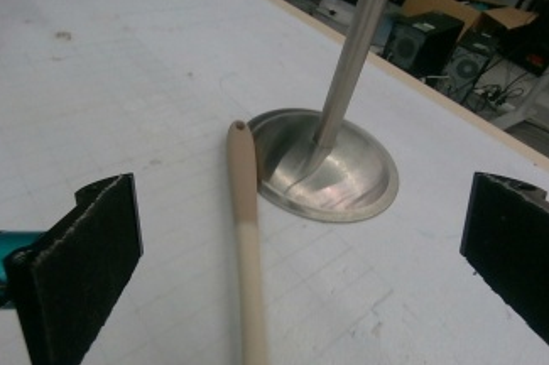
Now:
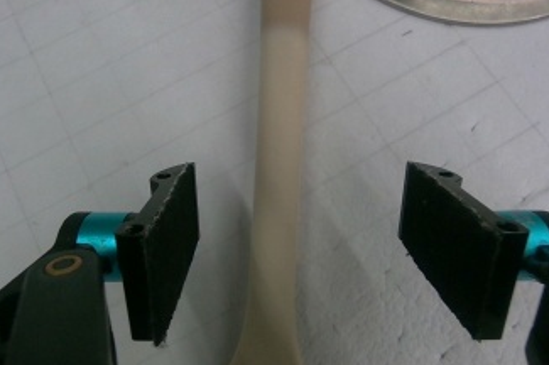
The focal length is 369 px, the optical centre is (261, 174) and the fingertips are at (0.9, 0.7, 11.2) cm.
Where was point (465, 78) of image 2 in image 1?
[335, 247]
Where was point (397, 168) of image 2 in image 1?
[309, 291]
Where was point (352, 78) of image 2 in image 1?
[280, 248]
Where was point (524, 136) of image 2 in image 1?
[368, 273]
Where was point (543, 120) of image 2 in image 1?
[375, 265]
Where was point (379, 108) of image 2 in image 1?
[296, 263]
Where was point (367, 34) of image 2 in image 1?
[285, 227]
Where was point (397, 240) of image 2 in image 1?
[316, 329]
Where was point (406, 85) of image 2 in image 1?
[307, 251]
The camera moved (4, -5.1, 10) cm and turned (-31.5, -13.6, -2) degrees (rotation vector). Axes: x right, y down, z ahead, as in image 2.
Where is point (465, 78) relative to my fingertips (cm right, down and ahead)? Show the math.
In image 1: (335, 247)
Lens distortion: small
Without the rotation = (335, 247) rotated by (31.5, 13.6, 2) degrees = (442, 39)
Disparity in y = 39 - 78 = -39 px
Pixels from centre = 39 - 174 = -135 px
Depth = (focal length * move down - pixels from centre * move ahead) / disparity = (369 * (-5.1) - (-135) * 10) / (-39) = (-1881.9 - (-1350)) / (-39) = -531.9 / (-39) = 13.6 cm
Right of the camera = (x - centre x) * depth / focal length = (465 - 261) * 13.6 / 369 = 7.5 cm
Down from the camera = (y - centre y) * depth / focal length = (78 - 174) * 13.6 / 369 = -3.5 cm
From the fingertips = (right, down, depth) - fingertips = (7.5, -3.5, 13.6) - (0.9, 0.7, 11.2) = (6.6, -4.2, 2.4) cm
Is that point where the fingertips would close? no
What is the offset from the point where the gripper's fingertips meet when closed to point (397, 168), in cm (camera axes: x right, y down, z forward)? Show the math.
In image 1: (309, 291)
Lens distortion: small
Without the rotation = (309, 291) rotated by (31.5, 13.6, 2) degrees = (402, 86)
Disparity in y = 86 - 168 = -82 px
Pixels from centre = 86 - 174 = -88 px
Depth = (focal length * move down - pixels from centre * move ahead) / disparity = (369 * (-5.1) - (-88) * 10) / (-82) = (-1881.9 - (-880)) / (-82) = -1001.9 / (-82) = 12.2 cm
Right of the camera = (x - centre x) * depth / focal length = (397 - 261) * 12.2 / 369 = 4.5 cm
Down from the camera = (y - centre y) * depth / focal length = (168 - 174) * 12.2 / 369 = -0.2 cm
From the fingertips = (right, down, depth) - fingertips = (4.5, -0.2, 12.2) - (0.9, 0.7, 11.2) = (3.6, -0.9, 1.0) cm
Is that point where the fingertips would close? maybe
